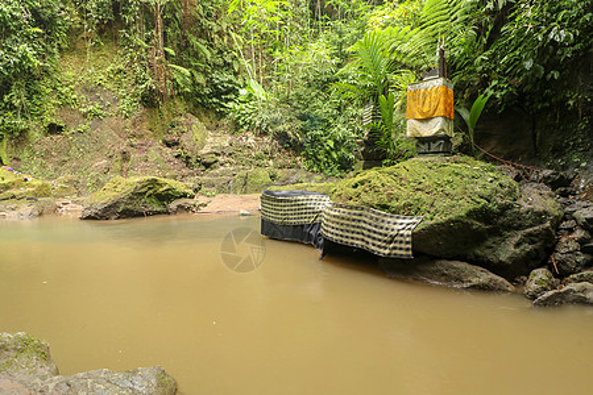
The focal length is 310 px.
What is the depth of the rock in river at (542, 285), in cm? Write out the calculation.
Edge pixels: (525, 296), (559, 279)
Physical size ≈ 28.6 cm
Size in the image = √((559 − 525)² + (296 − 279)²) = 38 px
Depth = focal length × physical size ÷ size in the image = 310 × 28.6 ÷ 38 = 233.3 cm
